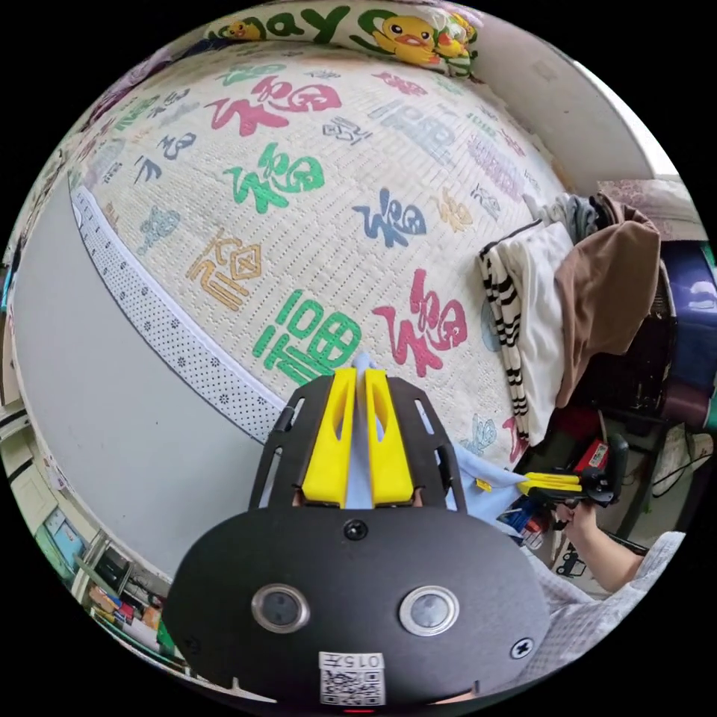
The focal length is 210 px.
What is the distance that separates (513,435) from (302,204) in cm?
56.1

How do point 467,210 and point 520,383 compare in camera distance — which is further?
point 520,383

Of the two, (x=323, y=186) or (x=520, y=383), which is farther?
(x=520, y=383)

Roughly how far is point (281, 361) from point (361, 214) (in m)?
0.21

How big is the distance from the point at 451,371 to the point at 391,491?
0.871 ft

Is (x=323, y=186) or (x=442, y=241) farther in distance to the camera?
(x=442, y=241)

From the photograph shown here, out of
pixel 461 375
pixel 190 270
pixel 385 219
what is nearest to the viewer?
pixel 190 270

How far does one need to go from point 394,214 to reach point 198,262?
0.849 feet

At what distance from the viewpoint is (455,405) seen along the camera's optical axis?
1.005 ft

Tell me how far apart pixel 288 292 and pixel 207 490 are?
0.904ft

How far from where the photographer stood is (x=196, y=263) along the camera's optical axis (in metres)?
0.18

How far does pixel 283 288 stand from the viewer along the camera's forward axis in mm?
219

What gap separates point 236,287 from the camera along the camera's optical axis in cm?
20.4

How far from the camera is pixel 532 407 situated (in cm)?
34.1

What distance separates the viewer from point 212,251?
189 millimetres

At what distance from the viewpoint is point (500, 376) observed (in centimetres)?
33.5

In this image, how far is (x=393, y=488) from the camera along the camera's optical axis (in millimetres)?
62

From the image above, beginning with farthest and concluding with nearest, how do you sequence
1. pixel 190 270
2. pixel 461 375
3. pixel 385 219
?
pixel 461 375, pixel 385 219, pixel 190 270

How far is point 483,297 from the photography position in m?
0.29

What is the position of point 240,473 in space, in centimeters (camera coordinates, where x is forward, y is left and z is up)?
(21.3, 14.8, -13.2)

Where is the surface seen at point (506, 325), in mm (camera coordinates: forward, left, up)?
(290, -238, 66)

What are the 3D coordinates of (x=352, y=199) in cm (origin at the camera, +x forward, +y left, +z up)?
(22.2, 1.0, 21.6)

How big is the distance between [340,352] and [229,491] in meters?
0.23
